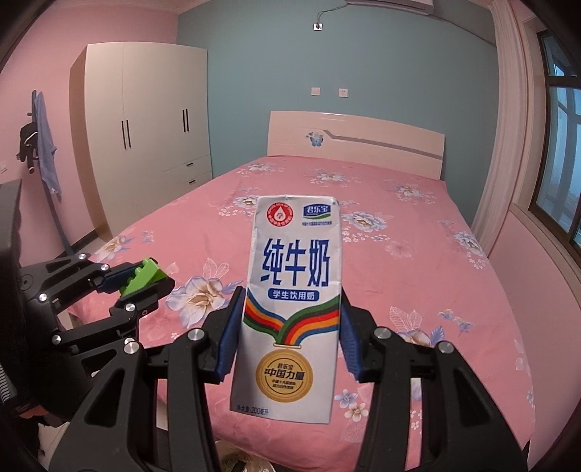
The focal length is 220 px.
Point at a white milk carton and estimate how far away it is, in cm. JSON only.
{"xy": [285, 366], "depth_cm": 9.0}
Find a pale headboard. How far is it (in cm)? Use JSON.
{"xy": [349, 138], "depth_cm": 190.4}
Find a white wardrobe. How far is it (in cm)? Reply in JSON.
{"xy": [138, 99], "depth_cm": 141.1}
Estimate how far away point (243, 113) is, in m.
2.23
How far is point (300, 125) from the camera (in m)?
2.03
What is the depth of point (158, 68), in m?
1.45
